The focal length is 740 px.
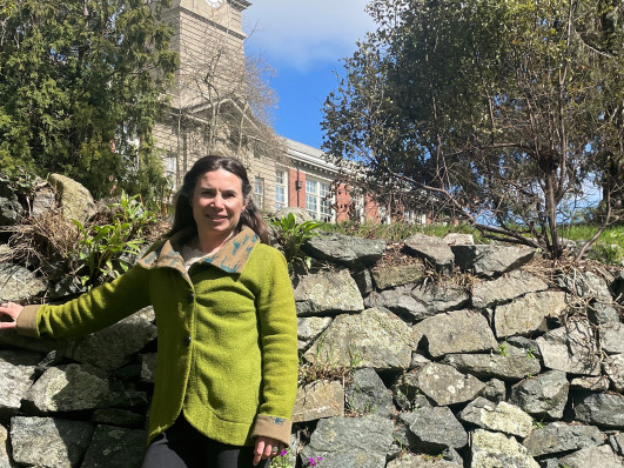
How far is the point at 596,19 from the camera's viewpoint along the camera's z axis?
26.3ft

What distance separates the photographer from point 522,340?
176 inches

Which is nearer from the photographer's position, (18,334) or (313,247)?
(18,334)

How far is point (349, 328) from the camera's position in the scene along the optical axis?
420cm

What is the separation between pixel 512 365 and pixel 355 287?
1070 millimetres

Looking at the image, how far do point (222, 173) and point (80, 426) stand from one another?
1385 mm

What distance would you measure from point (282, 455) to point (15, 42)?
630 cm

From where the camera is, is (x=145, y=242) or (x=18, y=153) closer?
(x=145, y=242)

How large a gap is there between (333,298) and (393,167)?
4943mm

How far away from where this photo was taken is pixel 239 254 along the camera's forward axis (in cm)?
327

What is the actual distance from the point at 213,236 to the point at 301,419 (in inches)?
43.7

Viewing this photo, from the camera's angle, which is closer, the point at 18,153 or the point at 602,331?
the point at 602,331

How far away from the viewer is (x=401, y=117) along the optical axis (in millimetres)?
9333

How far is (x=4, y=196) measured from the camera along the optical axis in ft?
13.6

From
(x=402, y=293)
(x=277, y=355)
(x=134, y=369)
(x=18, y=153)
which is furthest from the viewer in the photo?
(x=18, y=153)

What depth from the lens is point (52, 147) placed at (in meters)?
7.82

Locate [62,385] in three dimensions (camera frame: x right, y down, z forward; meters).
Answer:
(-1.15, 0.72, 3.60)

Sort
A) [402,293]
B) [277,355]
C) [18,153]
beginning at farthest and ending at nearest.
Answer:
[18,153], [402,293], [277,355]

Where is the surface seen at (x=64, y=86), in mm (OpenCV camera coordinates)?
(-2509, -1482, 8285)

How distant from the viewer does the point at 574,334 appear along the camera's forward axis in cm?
452

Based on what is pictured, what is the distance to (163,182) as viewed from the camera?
340 inches

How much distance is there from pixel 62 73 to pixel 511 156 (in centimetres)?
477

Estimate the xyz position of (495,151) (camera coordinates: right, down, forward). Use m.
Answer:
(1.69, -0.76, 6.75)
